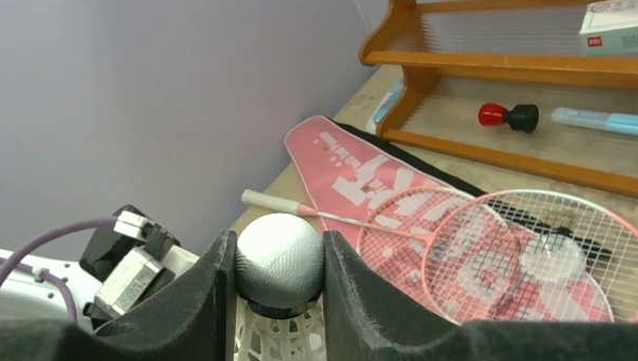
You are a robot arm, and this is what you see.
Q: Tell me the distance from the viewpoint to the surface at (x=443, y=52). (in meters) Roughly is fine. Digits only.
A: 0.66
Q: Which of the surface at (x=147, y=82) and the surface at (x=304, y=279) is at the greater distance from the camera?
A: surface at (x=147, y=82)
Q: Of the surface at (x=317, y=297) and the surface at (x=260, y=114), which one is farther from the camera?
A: surface at (x=260, y=114)
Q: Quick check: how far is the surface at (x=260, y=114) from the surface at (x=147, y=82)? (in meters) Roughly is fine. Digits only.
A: 0.24
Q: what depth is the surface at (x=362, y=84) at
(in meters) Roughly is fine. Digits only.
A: 1.06
